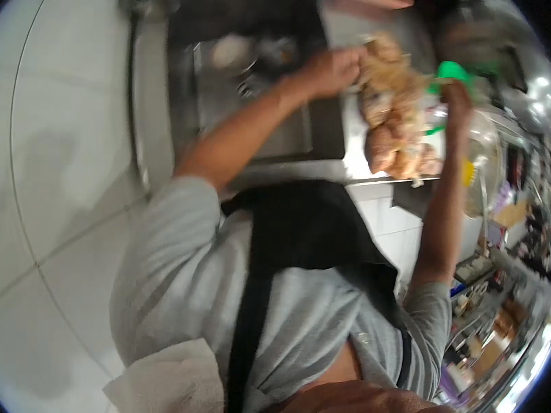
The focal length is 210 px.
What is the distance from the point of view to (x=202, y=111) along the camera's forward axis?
685 mm

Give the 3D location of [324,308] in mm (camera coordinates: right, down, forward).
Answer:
(44, 87, 164)

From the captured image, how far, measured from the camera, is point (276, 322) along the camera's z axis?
14.5 cm

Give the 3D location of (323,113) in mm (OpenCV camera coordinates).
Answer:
(184, -345, 724)

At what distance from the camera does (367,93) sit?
1.381 ft

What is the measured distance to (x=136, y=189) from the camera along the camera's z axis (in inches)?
17.25

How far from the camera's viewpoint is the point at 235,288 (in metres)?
0.159

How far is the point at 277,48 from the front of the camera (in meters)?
0.527

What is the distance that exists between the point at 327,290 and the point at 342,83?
1.006ft

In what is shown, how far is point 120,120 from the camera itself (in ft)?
1.276

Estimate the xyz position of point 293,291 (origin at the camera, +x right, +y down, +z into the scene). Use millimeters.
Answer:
(16, 72, 169)

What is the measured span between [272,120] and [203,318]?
28.2 centimetres

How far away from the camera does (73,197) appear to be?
27.7 cm

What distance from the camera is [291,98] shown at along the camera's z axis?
29.7 centimetres

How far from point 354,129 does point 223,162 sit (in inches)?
12.92
